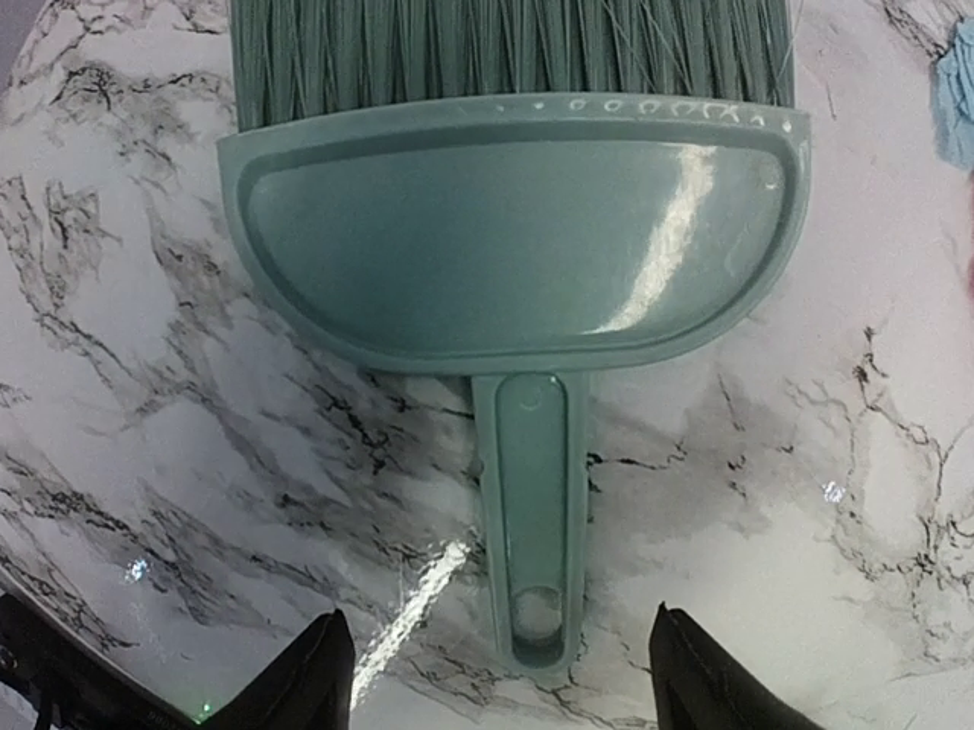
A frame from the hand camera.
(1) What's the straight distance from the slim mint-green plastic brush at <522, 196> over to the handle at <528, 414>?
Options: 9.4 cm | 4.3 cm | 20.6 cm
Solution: 4.3 cm
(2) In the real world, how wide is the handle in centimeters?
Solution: 2.3 cm
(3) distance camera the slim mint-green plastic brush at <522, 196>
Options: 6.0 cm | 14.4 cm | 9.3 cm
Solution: 9.3 cm
